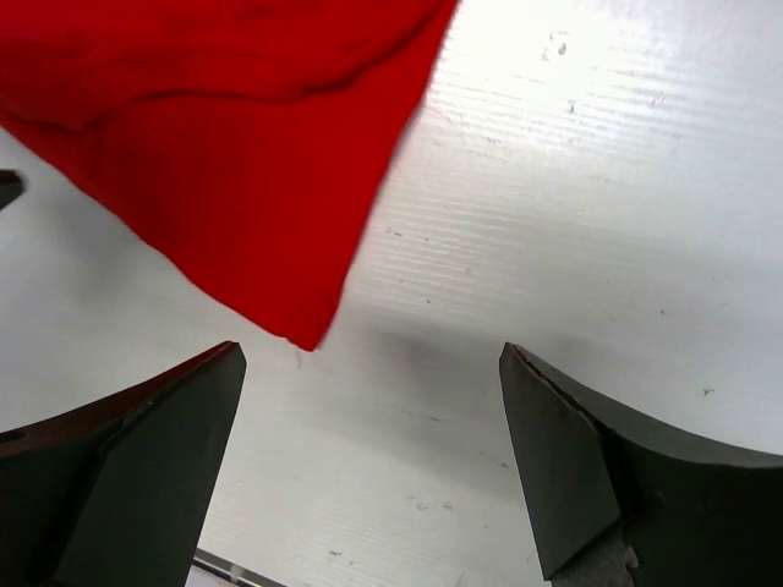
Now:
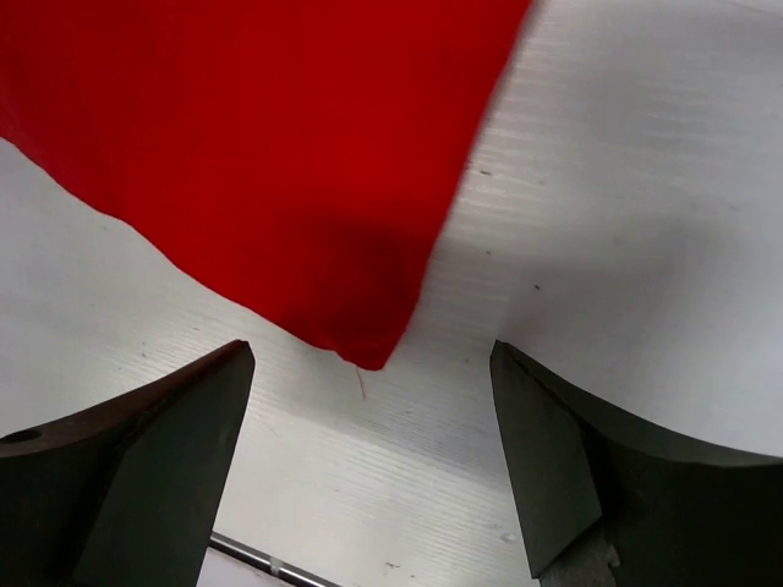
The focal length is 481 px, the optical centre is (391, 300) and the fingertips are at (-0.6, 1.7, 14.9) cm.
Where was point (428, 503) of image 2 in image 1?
[364, 480]
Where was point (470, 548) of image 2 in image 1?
[393, 522]
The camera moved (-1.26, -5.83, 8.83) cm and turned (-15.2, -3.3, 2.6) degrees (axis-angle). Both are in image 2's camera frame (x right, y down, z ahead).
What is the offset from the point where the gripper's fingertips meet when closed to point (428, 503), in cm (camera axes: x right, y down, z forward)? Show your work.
Match in image 1: (364, 480)
Lens distortion: small
Without the rotation = (364, 480) rotated by (15.2, 3.3, -2.6) degrees = (398, 345)
Parallax in y = 345 − 503 = -158 px
Pixels from centre = 345 − 300 = 45 px
Depth = (focal length × move down − pixels from centre × move ahead) ÷ parallax = (481 × (-5.83) − 45 × 8.83) ÷ (-158) = (-2804.23 − 397.35) ÷ (-158) = -3201.58 ÷ (-158) = 20.3 cm
Right of the camera = (x − centre x) × depth ÷ focal length = (428 − 391) × 20.3 ÷ 481 = 1.6 cm
Down from the camera = (y − centre y) × depth ÷ focal length = (503 − 300) × 20.3 ÷ 481 = 8.6 cm
From the fingertips = (right, down, depth) − fingertips = (1.6, 8.6, 20.3) − (-0.6, 1.7, 14.9) = (2.2, 6.9, 5.4) cm
Between the fingers? no
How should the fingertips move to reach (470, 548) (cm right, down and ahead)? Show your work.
Match in image 1: (393, 522)
Lens distortion: small
Without the rotation = (393, 522) rotated by (15.2, 3.3, -2.6) degrees = (426, 381)
Parallax in y = 381 − 548 = -167 px
Pixels from centre = 381 − 300 = 81 px
Depth = (focal length × move down − pixels from centre × move ahead) ÷ parallax = (481 × (-5.83) − 81 × 8.83) ÷ (-167) = (-2804.23 − 715.23) ÷ (-167) = -3519.46 ÷ (-167) = 21.1 cm
Right of the camera = (x − centre x) × depth ÷ focal length = (470 − 391) × 21.1 ÷ 481 = 3.5 cm
Down from the camera = (y − centre y) × depth ÷ focal length = (548 − 300) × 21.1 ÷ 481 = 10.9 cm
From the fingertips = (right, down, depth) − fingertips = (3.5, 10.9, 21.1) − (-0.6, 1.7, 14.9) = (4.1, 9.2, 6.2) cm
Between the fingers? no
